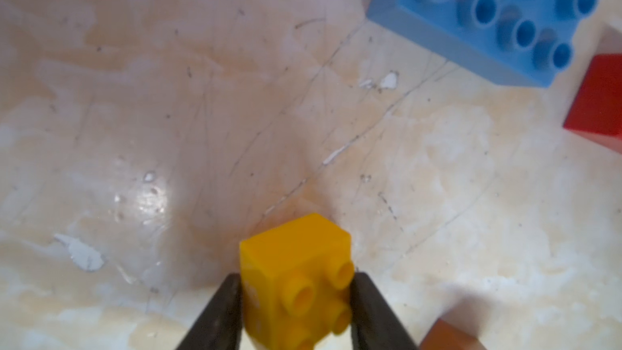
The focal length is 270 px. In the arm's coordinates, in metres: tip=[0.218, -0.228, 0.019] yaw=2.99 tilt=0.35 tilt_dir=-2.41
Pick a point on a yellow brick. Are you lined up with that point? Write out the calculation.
Yellow brick: at (297, 270)
Spot straight below the gripper: (296, 288)
Error right in the image ≈ -0.002 m
Error up in the image ≈ 0.015 m
Image right, in the arm's axes = (cos(yaw), sin(yaw)) = (cos(2.99), sin(2.99)) = (-0.989, 0.151)
Image up, in the arm's axes = (-sin(yaw), cos(yaw)) = (-0.151, -0.989)
Move = error right * image right + error up * image up = -0.002 * (-0.989, 0.151) + 0.015 * (-0.151, -0.989) = (0.000, -0.015) m
Goal = tip + move = (0.218, -0.228) + (0.000, -0.015) = (0.218, -0.243) m
Length of the move = sqrt(0.000^2 + (-0.015)^2) = 0.015 m
Lined up (within 0.02 m)? 0.015 < 0.02, so yes
